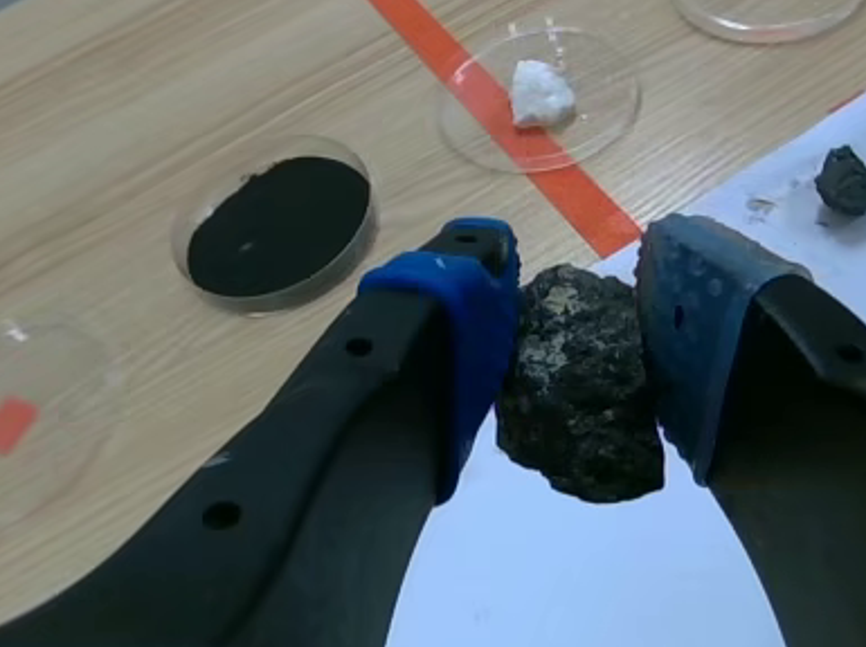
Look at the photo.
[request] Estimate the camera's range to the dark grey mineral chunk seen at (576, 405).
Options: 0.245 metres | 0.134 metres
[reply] 0.134 metres
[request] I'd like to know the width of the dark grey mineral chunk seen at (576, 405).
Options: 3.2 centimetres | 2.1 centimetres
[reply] 2.1 centimetres
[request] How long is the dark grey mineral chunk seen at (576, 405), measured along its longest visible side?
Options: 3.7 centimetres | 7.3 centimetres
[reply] 3.7 centimetres
